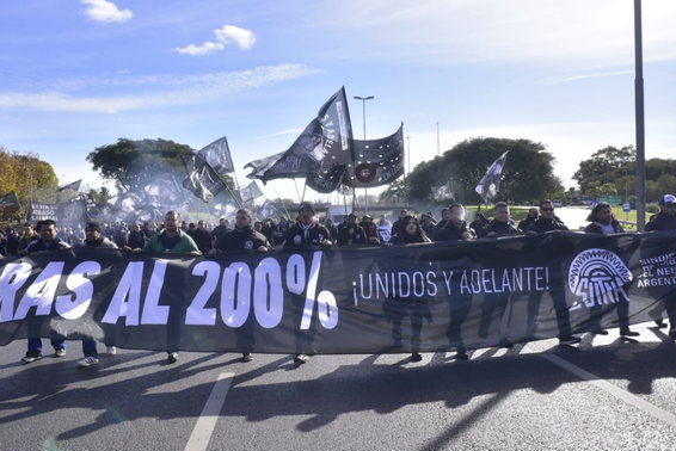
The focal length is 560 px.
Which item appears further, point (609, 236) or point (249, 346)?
point (609, 236)

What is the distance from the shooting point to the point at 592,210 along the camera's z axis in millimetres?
8279

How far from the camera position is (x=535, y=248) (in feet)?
22.6

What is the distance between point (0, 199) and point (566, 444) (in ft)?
94.1

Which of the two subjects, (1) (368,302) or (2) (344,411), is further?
(1) (368,302)

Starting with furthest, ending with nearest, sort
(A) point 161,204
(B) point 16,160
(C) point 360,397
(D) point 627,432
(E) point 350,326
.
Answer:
(B) point 16,160
(A) point 161,204
(E) point 350,326
(C) point 360,397
(D) point 627,432

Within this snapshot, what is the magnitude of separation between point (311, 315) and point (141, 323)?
1861mm

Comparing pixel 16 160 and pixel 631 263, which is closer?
pixel 631 263

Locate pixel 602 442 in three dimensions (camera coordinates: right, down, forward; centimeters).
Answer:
(185, 152, 403)

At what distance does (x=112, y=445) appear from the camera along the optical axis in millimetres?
4098

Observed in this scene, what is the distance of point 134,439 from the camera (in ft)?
13.8

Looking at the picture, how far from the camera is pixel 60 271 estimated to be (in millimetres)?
6412

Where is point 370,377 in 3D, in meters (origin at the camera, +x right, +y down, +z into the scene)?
(0.33, 1.56, 5.81)

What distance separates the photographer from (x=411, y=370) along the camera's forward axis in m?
6.06

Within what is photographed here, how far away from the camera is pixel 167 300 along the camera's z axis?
6.21 metres

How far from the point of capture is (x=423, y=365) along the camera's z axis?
6248 mm

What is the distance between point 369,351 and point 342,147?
37.8ft

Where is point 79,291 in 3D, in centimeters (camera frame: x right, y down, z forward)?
(-293, 75, 627)

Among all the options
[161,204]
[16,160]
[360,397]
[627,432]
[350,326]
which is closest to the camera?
[627,432]

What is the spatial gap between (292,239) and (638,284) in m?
4.75

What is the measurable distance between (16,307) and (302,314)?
3212mm

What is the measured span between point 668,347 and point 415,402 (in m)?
3.54

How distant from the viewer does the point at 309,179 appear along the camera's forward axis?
59.9ft
